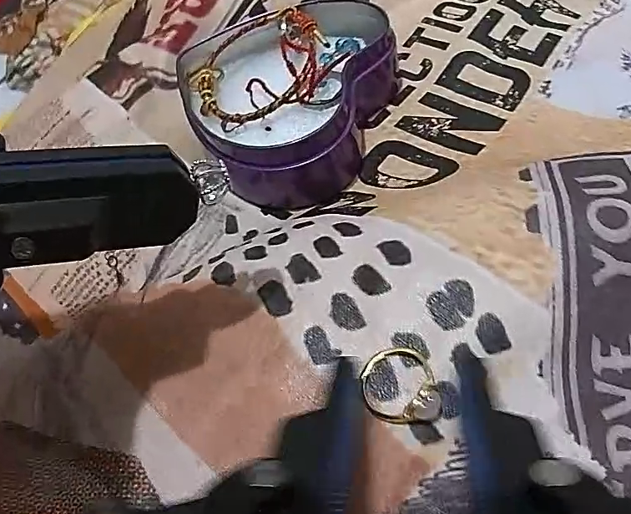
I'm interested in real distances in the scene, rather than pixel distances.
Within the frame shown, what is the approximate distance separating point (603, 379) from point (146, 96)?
251mm

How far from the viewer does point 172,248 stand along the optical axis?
0.204 meters

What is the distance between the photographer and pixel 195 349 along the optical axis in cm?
13.7

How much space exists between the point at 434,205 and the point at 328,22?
0.418 feet

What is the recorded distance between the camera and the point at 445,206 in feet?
0.500

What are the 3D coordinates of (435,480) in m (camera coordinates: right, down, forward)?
(0.026, 0.051, 0.107)

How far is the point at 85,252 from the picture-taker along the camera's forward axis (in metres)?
0.095

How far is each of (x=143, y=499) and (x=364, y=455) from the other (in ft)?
0.180

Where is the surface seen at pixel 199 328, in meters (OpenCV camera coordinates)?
(-0.033, 0.020, 0.142)

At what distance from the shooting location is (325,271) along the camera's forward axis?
0.145 m

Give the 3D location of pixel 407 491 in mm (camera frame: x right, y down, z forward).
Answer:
(19, 53, 107)

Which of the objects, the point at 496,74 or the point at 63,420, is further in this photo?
the point at 496,74

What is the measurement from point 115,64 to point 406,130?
180 mm

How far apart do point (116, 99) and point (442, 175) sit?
0.598 feet

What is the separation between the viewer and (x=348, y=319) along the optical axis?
0.136 metres

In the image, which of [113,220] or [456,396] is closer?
[113,220]

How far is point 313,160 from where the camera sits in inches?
7.37

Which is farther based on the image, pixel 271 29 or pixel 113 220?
pixel 271 29

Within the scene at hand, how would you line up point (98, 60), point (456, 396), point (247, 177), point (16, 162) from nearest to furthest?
1. point (16, 162)
2. point (456, 396)
3. point (247, 177)
4. point (98, 60)

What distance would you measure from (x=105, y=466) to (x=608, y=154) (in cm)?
18.3

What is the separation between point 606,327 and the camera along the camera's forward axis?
123 millimetres

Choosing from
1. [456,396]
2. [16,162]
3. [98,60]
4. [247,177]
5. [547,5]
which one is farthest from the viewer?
[98,60]

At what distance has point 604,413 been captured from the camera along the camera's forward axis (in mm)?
110
